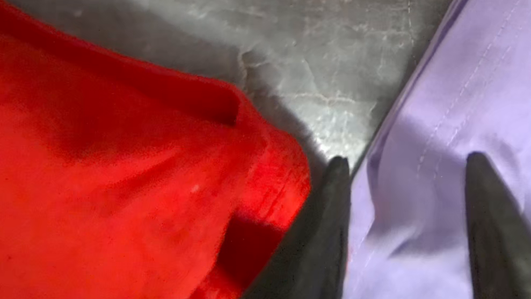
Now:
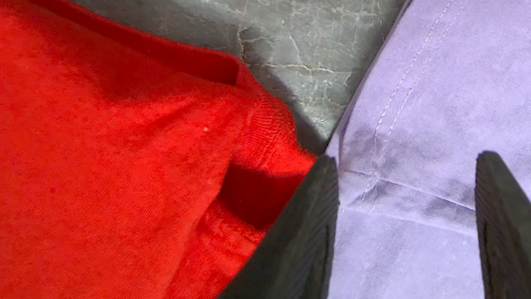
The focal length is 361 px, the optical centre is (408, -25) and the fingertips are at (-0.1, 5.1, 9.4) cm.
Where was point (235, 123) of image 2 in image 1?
[233, 179]
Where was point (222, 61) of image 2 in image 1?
[219, 90]
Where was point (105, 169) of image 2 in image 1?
[69, 241]
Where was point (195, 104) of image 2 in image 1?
[183, 156]
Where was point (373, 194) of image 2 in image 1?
[404, 249]
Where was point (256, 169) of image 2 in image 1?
[261, 222]
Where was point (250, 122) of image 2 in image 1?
[253, 171]
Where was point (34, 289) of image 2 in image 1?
out of view
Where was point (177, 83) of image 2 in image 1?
[159, 130]
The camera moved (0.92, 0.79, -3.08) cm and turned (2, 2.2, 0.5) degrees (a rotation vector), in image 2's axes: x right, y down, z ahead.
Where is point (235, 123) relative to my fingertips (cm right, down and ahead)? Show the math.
Match in image 1: (233, 179)
Lens distortion: small
Corrected for the turn = (233, 179) rotated by (-2, -2.2, -0.5) degrees = (214, 202)
Disparity in y = 202 − 123 = 79 px
Pixels from centre = 202 − (-25) = 227 px
Depth = (focal length × move down − pixels from centre × move ahead) / disparity = (361 × 0.79 − 227 × (-3.08)) / 79 = (285.19 − (-699.16)) / 79 = 984.35 / 79 = 12.5 cm
Right of the camera ≈ -6.0 cm
Down from the camera ≈ 4.8 cm
From the fingertips = (right, down, depth) − fingertips = (-6.0, 4.8, 12.5) − (-0.1, 5.1, 9.4) = (-5.9, -0.3, 3.1) cm
Between the fingers? no
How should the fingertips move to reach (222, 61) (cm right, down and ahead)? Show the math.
Match in image 1: (219, 90)
Lens distortion: small
Corrected for the turn = (219, 90) rotated by (-2, -2.2, -0.5) degrees = (200, 108)
Disparity in y = 108 − 61 = 47 px
Pixels from centre = 108 − (-25) = 133 px
Depth = (focal length × move down − pixels from centre × move ahead) / disparity = (361 × 0.79 − 133 × (-3.08)) / 47 = (285.19 − (-409.64)) / 47 = 694.83 / 47 = 14.8 cm
Right of the camera ≈ -7.7 cm
Down from the camera ≈ 3.3 cm
From the fingertips = (right, down, depth) − fingertips = (-7.7, 3.3, 14.8) − (-0.1, 5.1, 9.4) = (-7.6, -1.8, 5.4) cm
Between the fingers? no
